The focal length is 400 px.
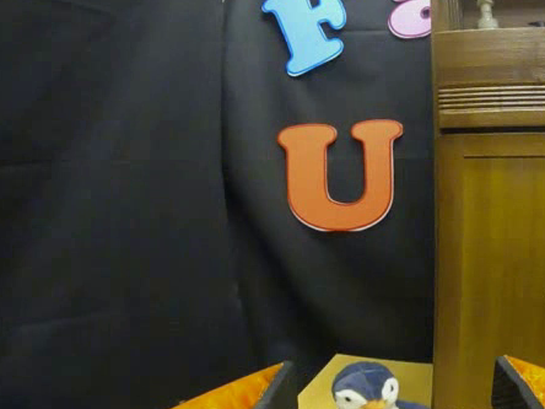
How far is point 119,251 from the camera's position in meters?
0.752

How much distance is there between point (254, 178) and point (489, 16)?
69.5 cm

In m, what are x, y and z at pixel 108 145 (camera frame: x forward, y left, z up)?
(0.741, 0.340, 0.126)

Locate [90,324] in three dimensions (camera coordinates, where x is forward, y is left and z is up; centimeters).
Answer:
(68.5, 37.8, -25.7)

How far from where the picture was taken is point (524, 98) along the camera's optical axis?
365 millimetres

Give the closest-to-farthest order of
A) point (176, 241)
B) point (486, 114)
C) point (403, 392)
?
point (486, 114), point (403, 392), point (176, 241)

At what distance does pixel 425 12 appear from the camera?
0.809 metres

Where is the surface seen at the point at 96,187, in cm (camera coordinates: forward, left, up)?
(72.3, 35.5, 3.4)

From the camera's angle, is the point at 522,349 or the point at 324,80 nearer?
the point at 522,349

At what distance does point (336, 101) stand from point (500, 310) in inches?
27.02

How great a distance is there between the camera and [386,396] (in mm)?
471

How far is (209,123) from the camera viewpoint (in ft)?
3.033

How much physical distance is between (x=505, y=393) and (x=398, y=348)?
2.928ft

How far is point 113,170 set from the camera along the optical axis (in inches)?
29.51

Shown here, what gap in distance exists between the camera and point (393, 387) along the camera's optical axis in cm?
48.6

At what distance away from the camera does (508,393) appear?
10.8 centimetres

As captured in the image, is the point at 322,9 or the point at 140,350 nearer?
the point at 140,350

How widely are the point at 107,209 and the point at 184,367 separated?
425 millimetres

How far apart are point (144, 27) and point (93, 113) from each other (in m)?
0.251

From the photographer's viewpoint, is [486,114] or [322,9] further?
[322,9]

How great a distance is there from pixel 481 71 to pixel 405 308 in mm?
690

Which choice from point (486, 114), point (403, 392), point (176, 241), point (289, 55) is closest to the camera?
point (486, 114)

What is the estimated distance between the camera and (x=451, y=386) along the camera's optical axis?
1.533 feet
